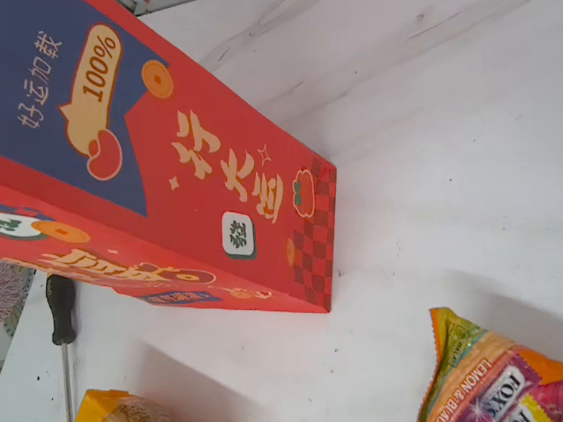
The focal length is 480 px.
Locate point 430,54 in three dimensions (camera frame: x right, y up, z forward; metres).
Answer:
(0.115, 0.113, 0.368)

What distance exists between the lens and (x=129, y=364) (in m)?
0.487

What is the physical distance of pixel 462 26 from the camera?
1.177 ft

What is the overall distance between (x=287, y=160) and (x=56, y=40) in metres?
0.166

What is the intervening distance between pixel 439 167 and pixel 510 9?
0.117 metres

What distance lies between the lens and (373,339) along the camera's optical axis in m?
0.330

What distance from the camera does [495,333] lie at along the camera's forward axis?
260mm

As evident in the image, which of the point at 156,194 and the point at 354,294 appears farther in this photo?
the point at 354,294

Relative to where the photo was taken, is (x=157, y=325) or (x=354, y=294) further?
(x=157, y=325)

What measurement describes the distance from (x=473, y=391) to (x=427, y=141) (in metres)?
0.169

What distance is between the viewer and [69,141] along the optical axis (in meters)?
0.208

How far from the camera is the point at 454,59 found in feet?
1.161

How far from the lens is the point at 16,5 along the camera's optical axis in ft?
0.652

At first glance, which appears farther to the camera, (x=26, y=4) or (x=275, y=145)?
(x=275, y=145)

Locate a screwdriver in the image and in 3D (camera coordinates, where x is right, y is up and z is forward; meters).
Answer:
(62, 334), at (-0.250, -0.132, 0.552)

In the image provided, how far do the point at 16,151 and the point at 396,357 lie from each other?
0.248 m

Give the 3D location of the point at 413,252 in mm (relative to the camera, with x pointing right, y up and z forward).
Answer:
(91, -26, 331)

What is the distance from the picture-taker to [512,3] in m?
0.338
